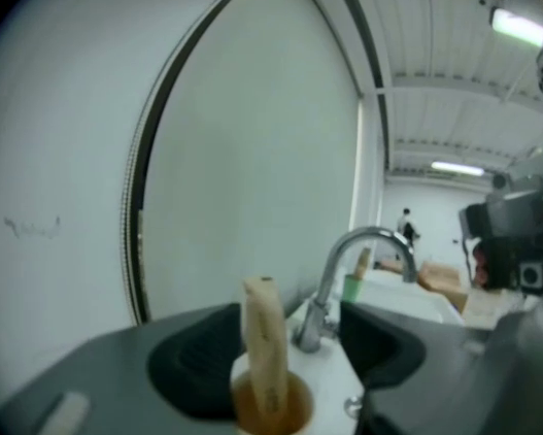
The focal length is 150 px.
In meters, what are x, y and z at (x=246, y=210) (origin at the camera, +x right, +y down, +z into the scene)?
(-0.058, -0.016, 0.365)

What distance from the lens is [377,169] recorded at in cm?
206.2

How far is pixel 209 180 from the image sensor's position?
287 mm

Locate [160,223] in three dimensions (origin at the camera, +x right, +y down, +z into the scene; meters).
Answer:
(-0.177, 0.007, 0.224)

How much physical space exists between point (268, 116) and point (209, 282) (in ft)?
1.415

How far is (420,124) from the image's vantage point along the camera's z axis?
5.329ft

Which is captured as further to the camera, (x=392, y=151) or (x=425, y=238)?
(x=425, y=238)

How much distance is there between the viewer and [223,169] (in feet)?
1.005

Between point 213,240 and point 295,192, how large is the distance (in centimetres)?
32.6

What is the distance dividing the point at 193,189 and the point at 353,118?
156.0 cm

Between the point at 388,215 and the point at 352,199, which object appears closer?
the point at 352,199

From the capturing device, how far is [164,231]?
23.0 cm

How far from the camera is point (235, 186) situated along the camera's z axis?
33.4 cm

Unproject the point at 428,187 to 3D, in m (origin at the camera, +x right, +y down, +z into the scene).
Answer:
(4.020, -0.882, 2.864)

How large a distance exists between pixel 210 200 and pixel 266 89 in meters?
0.343

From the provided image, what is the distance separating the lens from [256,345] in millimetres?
118

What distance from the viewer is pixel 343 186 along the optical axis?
103.2cm

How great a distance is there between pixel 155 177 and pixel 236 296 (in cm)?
30.3

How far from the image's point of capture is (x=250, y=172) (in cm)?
36.5

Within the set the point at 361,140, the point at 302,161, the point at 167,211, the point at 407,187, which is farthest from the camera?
the point at 407,187

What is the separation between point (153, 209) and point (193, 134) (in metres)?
0.144

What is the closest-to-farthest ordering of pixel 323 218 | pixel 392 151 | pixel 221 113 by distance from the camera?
pixel 221 113 < pixel 323 218 < pixel 392 151

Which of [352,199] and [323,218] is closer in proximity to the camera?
[323,218]
